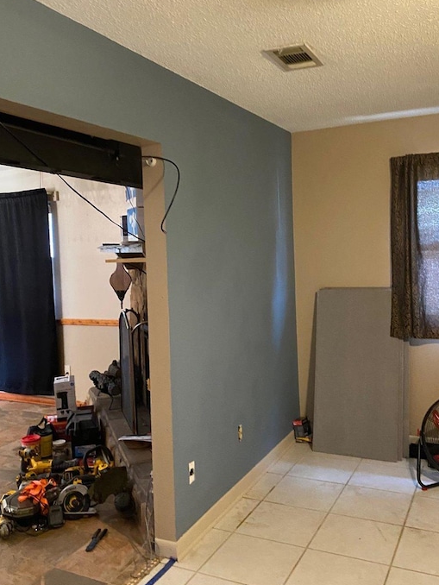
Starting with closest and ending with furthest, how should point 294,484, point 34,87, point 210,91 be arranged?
point 34,87 → point 210,91 → point 294,484

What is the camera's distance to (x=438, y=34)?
7.54ft

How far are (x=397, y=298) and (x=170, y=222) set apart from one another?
2029 mm

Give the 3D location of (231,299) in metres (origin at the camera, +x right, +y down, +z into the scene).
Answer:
(0.07, 0.04, 3.27)

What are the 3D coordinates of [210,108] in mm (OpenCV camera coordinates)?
(-48, -1026, 3018)

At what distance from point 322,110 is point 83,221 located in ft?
9.81

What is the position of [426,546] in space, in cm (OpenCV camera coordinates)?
(104, 127, 278)

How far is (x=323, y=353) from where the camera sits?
414 cm

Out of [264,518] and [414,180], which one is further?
[414,180]

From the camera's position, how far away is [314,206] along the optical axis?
4.25m

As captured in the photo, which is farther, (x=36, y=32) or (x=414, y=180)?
(x=414, y=180)

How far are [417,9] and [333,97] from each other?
4.00ft

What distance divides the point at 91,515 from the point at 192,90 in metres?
2.50

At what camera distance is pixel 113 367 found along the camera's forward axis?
5189mm

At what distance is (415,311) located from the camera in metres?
3.87

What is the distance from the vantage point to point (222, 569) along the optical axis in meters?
2.65

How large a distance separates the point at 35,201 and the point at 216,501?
12.7ft

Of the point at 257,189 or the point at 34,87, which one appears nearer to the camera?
the point at 34,87

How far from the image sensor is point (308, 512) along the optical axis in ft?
10.4

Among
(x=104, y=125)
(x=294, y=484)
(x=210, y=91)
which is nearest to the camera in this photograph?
(x=104, y=125)

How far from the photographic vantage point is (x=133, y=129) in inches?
93.4

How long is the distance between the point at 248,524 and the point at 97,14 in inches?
103

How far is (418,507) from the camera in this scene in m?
3.19
